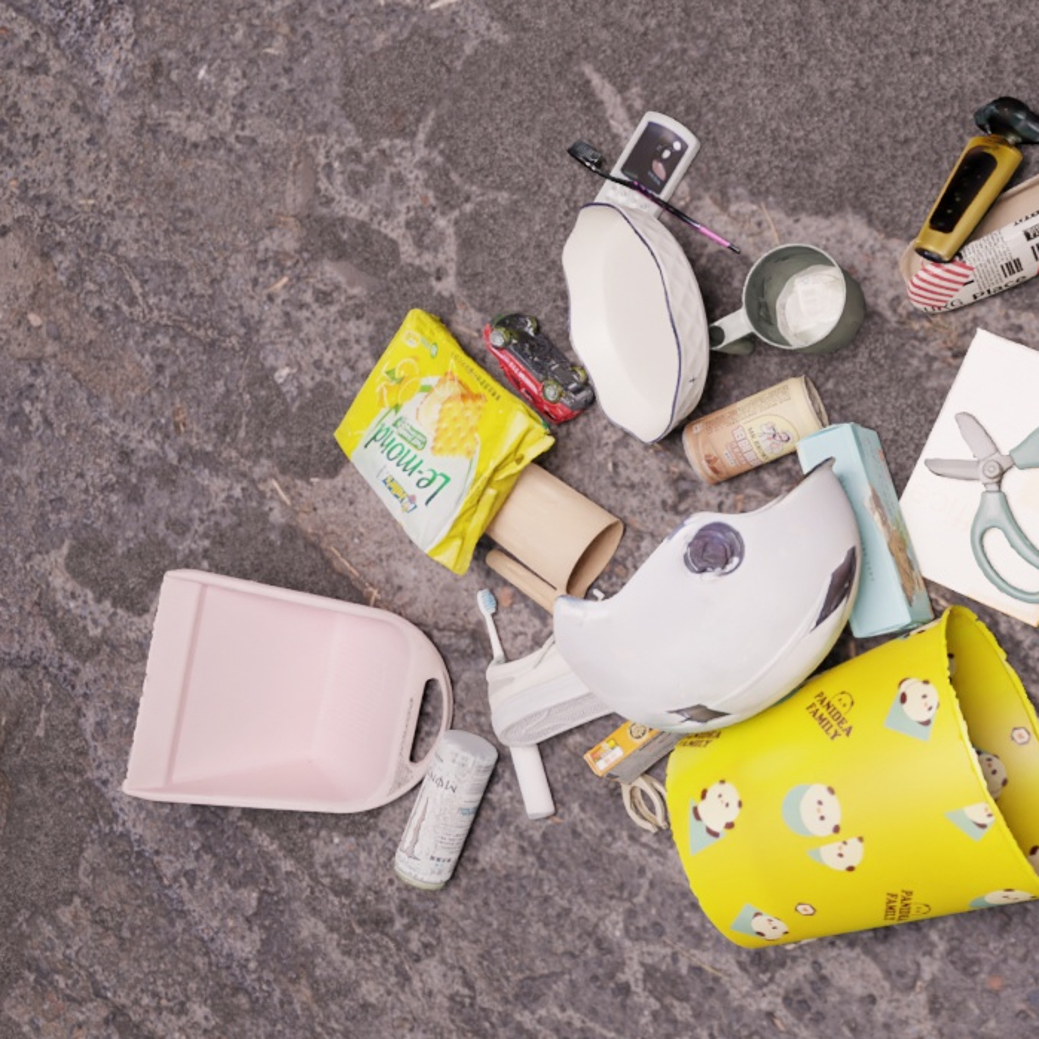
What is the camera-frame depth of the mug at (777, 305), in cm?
113.8
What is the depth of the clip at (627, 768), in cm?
124.6
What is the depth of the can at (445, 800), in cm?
130.7
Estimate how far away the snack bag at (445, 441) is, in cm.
124.1
